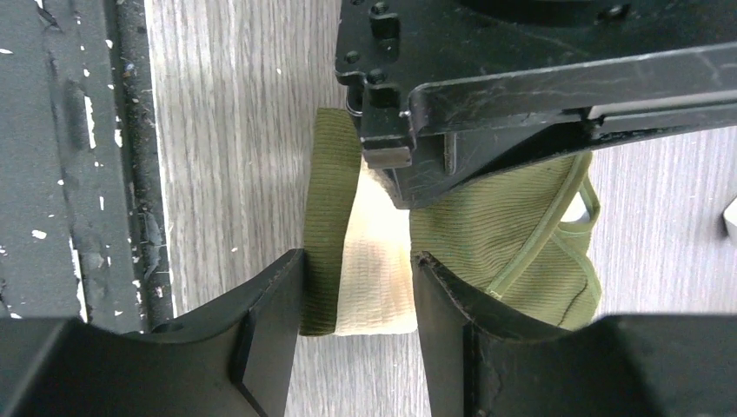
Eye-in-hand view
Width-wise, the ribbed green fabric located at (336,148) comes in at 2 centimeters.
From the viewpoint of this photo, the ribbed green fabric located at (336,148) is 16 centimeters away.
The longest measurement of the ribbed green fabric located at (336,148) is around 9 centimeters.
